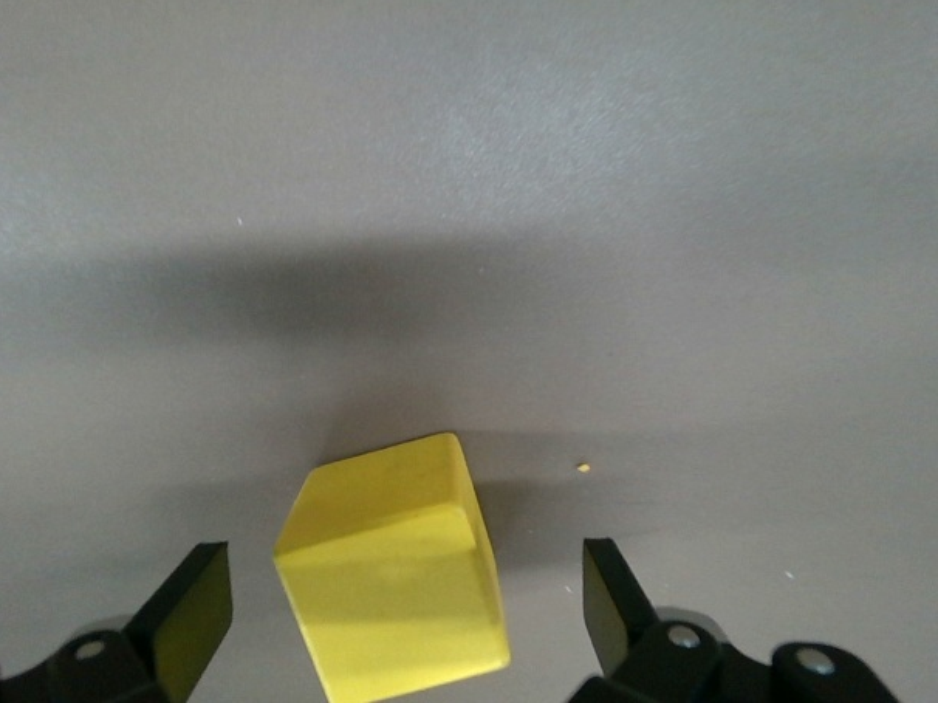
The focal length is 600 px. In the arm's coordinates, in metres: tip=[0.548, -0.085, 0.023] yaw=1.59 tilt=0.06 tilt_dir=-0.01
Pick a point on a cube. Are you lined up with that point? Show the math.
Cube: at (395, 572)
Spot straight below the gripper: (407, 551)
Gap right in the image ≈ -0.002 m
Gap up in the image ≈ 0.005 m (as if seen from straight overhead; perspective puts the point's pixel below the landing spot)
Image right, in the arm's axes = (cos(yaw), sin(yaw)) = (cos(1.59), sin(1.59)) = (-0.019, 1.000)
Image up, in the arm's axes = (-sin(yaw), cos(yaw)) = (-1.000, -0.019)
Move = gap right * image right + gap up * image up = -0.002 * (-0.019, 1.000) + 0.005 * (-1.000, -0.019) = (-0.005, -0.002) m
Goal = tip + move = (0.548, -0.085) + (-0.005, -0.002) = (0.543, -0.087) m
Distance to move = sqrt((-0.005)^2 + (-0.002)^2) = 0.005 m
Lined up (within 0.02 m)? 0.005 < 0.02, so yes
